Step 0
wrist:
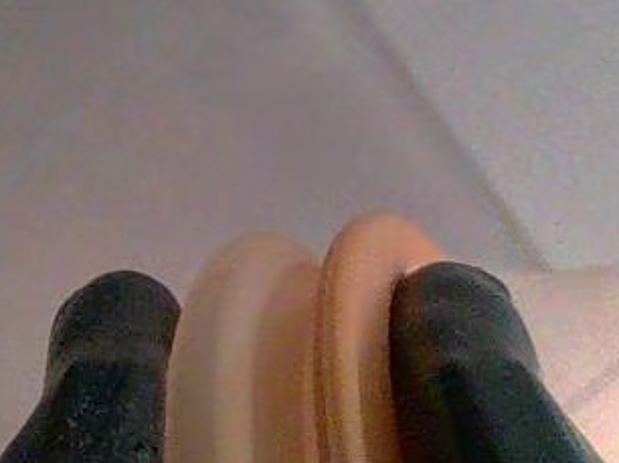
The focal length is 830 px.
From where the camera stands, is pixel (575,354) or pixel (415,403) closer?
pixel (415,403)
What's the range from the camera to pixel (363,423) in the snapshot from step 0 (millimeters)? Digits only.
74
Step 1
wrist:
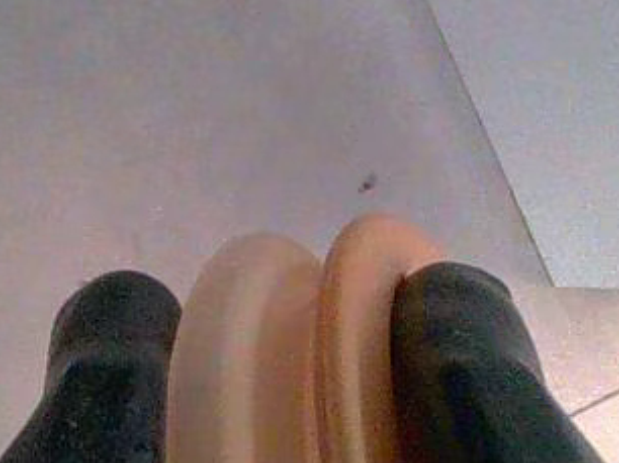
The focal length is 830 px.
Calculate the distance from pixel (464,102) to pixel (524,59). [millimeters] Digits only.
73
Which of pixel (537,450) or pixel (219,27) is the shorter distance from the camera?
pixel (537,450)
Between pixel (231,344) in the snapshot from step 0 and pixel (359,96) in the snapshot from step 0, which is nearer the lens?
pixel (231,344) in the snapshot from step 0
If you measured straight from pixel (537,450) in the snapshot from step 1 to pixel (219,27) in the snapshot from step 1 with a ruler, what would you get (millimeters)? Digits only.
644
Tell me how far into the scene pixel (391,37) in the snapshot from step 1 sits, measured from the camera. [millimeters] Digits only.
693
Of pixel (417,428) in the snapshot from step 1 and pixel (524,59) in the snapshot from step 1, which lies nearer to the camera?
pixel (417,428) in the snapshot from step 1
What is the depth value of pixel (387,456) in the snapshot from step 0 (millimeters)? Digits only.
72
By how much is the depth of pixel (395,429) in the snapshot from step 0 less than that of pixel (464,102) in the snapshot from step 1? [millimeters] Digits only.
621
